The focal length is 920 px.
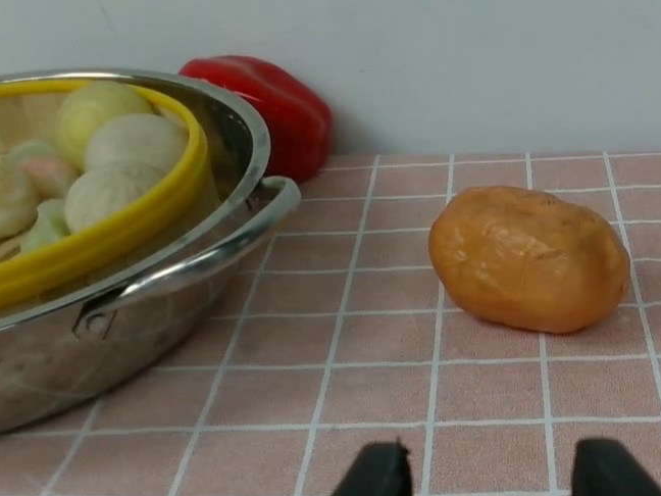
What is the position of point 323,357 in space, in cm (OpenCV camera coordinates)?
(-0.3, 4.8, 41.1)

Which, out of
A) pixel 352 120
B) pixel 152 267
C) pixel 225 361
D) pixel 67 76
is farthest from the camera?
pixel 352 120

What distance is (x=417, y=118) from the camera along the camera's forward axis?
58.3cm

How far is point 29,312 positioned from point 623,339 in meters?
0.239

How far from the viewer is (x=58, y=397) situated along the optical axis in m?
0.378

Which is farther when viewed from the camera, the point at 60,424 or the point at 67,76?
the point at 67,76

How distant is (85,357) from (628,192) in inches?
12.15

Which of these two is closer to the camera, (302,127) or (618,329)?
(618,329)

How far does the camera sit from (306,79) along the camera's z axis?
580 millimetres

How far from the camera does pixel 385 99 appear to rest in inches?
22.80

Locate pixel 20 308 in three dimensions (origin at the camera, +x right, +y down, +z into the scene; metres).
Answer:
(-0.109, 0.022, 0.349)

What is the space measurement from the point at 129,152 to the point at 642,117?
0.310 meters

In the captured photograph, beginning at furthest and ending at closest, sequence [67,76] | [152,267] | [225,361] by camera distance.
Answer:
[67,76], [225,361], [152,267]

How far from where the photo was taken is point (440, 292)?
1.459 feet

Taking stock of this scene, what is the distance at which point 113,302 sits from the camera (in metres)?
0.343

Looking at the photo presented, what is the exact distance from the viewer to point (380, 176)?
1.863ft

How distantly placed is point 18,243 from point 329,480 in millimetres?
186

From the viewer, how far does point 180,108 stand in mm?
442

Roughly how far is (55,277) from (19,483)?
80 millimetres

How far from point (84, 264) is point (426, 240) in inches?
7.63

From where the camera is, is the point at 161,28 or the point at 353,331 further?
the point at 161,28

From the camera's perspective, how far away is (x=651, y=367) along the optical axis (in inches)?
14.75

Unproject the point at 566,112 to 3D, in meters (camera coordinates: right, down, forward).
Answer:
(0.146, -0.084, 0.562)
